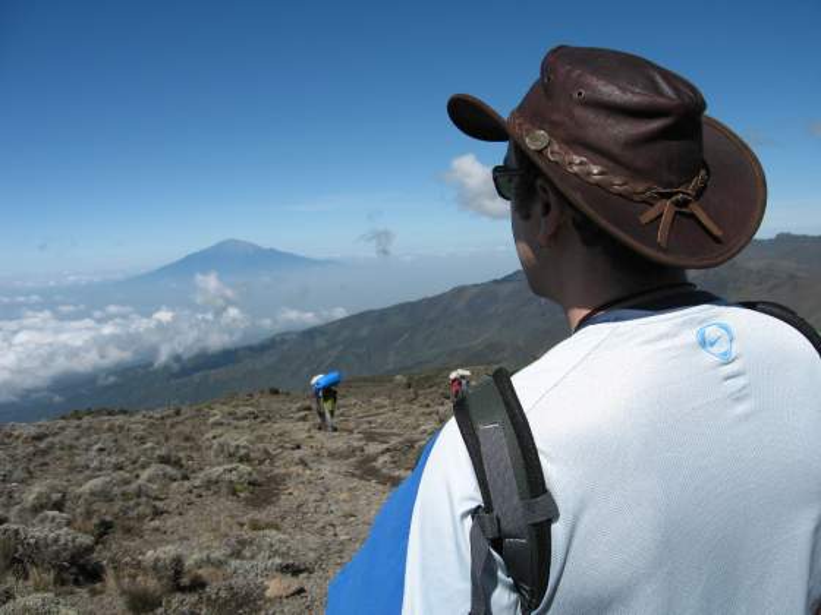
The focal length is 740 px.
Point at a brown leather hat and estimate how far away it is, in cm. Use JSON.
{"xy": [632, 155], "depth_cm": 74.1}
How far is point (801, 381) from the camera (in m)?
0.751
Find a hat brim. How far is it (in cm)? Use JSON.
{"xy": [623, 214], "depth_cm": 74.2}
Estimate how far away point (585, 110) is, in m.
0.753
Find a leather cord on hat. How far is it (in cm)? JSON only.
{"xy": [626, 185], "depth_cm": 74.0}
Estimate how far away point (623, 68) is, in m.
0.768
